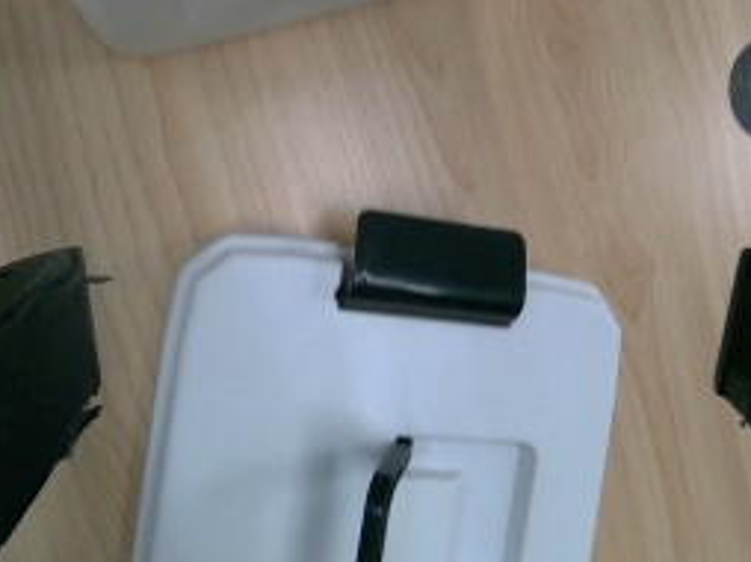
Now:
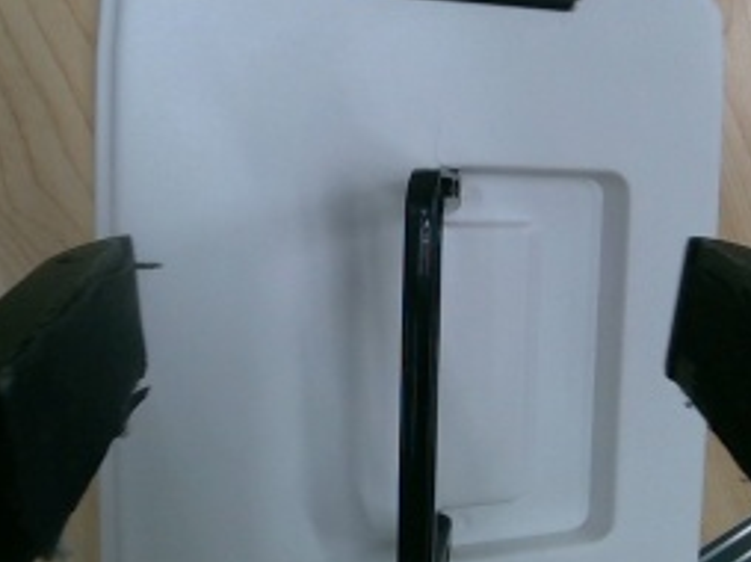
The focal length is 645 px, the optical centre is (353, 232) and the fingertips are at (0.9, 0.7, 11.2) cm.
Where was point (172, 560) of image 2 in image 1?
out of view
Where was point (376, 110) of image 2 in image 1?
[357, 393]
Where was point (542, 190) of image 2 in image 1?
[473, 451]
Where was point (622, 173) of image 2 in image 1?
[533, 444]
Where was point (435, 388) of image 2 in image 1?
out of view
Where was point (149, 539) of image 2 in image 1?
out of view
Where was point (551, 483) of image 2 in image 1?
out of view
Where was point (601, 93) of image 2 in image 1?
[524, 386]
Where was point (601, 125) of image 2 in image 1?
[522, 409]
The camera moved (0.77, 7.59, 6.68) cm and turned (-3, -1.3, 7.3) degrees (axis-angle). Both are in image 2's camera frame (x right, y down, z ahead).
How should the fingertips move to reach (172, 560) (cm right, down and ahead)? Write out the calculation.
Match in image 1: out of view, so can't triangulate
Estimated depth ≈ 16.0 cm
Right of the camera = (x − centre x) × depth / focal length = (172 − 353) × 16.0 / 645 = -4.5 cm
Down from the camera = (y − centre y) × depth / focal length = (560 − 232) × 16.0 / 645 = 8.1 cm
Offset = (right, down, depth) − fingertips = (-4.5, 8.1, 16.0) − (0.9, 0.7, 11.2) = (-5.4, 7.4, 4.8) cm
Between the fingers? no
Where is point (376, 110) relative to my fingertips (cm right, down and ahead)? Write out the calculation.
Match in image 1: (357, 393)
Lens distortion: small
Without the rotation = (357, 393) rotated by (3, 1.3, -7.3) degrees = (390, 355)
Parallax in y = 355 − 110 = 245 px
Pixels from centre = 355 − 232 = 123 px
Depth = (focal length × move down − pixels from centre × move ahead) / parallax = (645 × 7.59 − 123 × 6.68) / 245 = (4895.55 − 821.64) / 245 = 4073.91 / 245 = 16.6 cm
Right of the camera = (x − centre x) × depth / focal length = (376 − 353) × 16.6 / 645 = 0.6 cm
Down from the camera = (y − centre y) × depth / focal length = (110 − 232) × 16.6 / 645 = -3.1 cm
Offset = (right, down, depth) − fingertips = (0.6, -3.1, 16.6) − (0.9, 0.7, 11.2) = (-0.3, -3.8, 5.4) cm
Between the fingers? no
